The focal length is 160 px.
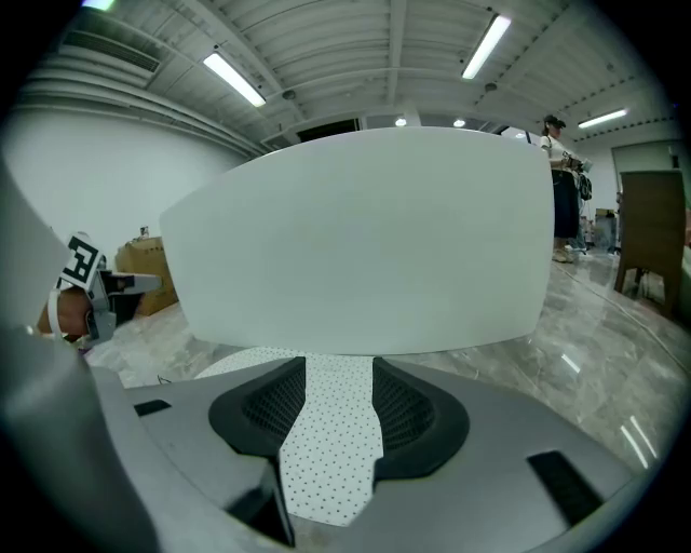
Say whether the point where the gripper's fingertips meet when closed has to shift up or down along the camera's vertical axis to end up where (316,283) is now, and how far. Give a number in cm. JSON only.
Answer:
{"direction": "up", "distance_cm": 4.7}

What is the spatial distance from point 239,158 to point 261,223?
401.8cm

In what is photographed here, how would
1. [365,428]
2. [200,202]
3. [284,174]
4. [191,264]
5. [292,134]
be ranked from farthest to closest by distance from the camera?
[292,134] > [191,264] > [200,202] > [284,174] > [365,428]

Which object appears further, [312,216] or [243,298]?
[243,298]

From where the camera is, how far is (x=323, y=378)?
388mm

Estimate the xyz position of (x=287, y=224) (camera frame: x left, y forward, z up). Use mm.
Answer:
(130, 364, 135)

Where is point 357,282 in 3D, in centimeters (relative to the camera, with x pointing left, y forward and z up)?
(-3.6, 38.5, -0.3)

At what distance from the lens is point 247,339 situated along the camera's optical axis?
523 mm

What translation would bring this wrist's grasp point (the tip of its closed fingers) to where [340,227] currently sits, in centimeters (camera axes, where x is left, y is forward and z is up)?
(-0.2, 24.3, 17.1)

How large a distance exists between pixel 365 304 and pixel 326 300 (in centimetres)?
9.9

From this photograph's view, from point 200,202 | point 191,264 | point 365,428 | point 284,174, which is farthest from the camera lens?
point 191,264

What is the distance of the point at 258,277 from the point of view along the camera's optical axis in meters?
0.425

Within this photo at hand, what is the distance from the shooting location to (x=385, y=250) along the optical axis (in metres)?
0.350

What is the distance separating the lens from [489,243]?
0.303m

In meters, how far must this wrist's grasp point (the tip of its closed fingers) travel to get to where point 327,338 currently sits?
0.369

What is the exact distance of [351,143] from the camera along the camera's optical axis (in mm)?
286

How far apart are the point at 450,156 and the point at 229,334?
854mm

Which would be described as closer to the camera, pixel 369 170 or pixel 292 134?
pixel 369 170

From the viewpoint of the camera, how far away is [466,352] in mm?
384

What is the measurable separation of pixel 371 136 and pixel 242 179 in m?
0.328

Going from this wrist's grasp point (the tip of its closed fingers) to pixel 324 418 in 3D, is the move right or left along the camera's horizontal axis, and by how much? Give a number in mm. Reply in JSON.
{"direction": "left", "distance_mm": 31}

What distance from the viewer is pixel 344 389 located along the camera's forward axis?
35.2cm

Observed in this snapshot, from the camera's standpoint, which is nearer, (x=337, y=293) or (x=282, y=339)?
(x=337, y=293)

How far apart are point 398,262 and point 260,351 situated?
0.515m

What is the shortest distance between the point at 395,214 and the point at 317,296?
26.8 centimetres

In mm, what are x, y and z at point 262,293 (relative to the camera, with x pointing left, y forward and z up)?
(228, 441, -35)

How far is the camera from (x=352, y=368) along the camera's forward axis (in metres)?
0.410
